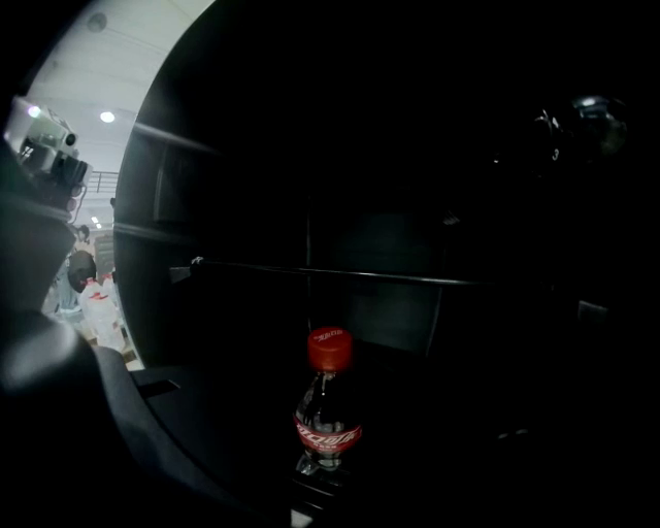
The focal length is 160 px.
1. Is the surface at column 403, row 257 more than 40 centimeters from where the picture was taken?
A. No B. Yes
A
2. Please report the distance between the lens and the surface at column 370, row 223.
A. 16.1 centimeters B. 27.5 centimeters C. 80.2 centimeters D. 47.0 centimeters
B
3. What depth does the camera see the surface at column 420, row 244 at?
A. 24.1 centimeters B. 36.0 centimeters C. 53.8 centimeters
A
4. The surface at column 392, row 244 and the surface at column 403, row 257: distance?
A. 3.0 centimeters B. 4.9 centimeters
A
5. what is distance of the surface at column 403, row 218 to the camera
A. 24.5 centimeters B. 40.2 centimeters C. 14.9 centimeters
A
